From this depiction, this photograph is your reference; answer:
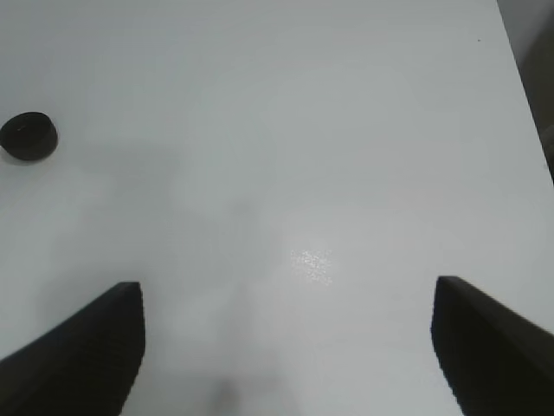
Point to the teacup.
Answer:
(30, 138)

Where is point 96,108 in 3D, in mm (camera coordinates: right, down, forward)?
(-182, -85, 439)

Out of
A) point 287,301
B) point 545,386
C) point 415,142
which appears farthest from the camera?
point 415,142

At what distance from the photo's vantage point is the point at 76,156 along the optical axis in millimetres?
411

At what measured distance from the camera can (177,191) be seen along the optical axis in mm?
398

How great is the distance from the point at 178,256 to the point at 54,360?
0.293 metres

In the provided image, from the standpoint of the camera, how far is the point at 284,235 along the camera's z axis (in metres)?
0.381

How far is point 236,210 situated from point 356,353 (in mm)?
156

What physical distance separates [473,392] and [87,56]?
19.23 inches

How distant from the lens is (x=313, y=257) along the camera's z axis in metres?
0.372

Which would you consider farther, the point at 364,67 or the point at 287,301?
the point at 364,67

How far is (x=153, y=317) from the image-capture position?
1.125 feet

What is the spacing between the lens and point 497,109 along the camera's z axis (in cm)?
46.1

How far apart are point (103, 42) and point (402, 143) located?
342 millimetres

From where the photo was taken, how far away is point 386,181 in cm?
41.2

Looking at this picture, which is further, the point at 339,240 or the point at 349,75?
the point at 349,75

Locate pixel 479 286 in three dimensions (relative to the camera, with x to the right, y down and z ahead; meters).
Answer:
(0.169, 0.078, 0.366)

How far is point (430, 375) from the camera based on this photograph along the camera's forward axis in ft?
1.086
